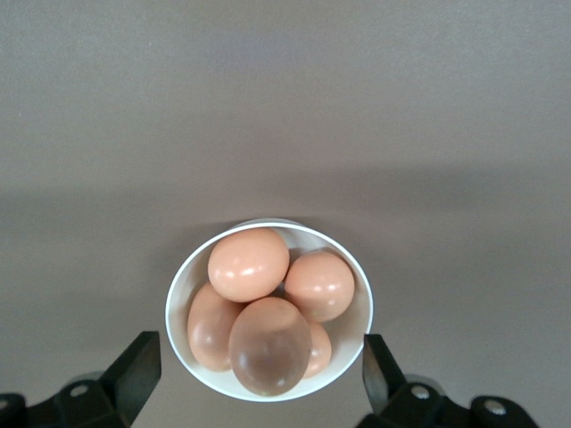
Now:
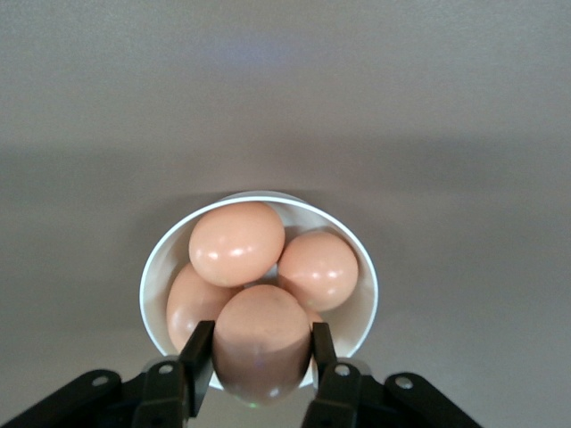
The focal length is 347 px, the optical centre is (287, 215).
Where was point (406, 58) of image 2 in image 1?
[385, 101]
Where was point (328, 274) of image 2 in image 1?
[328, 287]
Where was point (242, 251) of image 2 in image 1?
[253, 270]
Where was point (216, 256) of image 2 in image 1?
[232, 275]
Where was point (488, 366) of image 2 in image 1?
[484, 371]
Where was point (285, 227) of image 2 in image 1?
[290, 249]
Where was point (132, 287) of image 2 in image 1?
[154, 308]
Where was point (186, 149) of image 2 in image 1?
[201, 185]
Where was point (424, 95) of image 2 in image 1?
[403, 131]
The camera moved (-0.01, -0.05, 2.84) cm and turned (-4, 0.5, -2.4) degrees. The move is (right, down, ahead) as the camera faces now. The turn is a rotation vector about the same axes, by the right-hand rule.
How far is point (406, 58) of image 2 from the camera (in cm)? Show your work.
Same point in image 1: (385, 101)
Lens distortion: small
With the camera's turn undone = (385, 101) rotated by (4, -0.5, 2.4) degrees = (389, 78)
Shift in y = 78 - 58 = 20 px
Pixels from centre = 78 - 215 = -137 px
Depth = (focal length * move down - pixels from centre * move ahead) / shift = (347 * (-0.05) - (-137) * 2.84) / 20 = (-17.35 - (-389.08)) / 20 = 371.73 / 20 = 18.6 cm
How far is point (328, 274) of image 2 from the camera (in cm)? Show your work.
Same point in image 1: (328, 287)
Lens distortion: small
With the camera's turn undone = (328, 287) rotated by (4, -0.5, 2.4) degrees = (322, 264)
Shift in y = 264 - 274 = -10 px
Pixels from centre = 264 - 215 = 49 px
Depth = (focal length * move down - pixels from centre * move ahead) / shift = (347 * (-0.05) - 49 * 2.84) / (-10) = (-17.35 - 139.16) / (-10) = -156.51 / (-10) = 15.7 cm
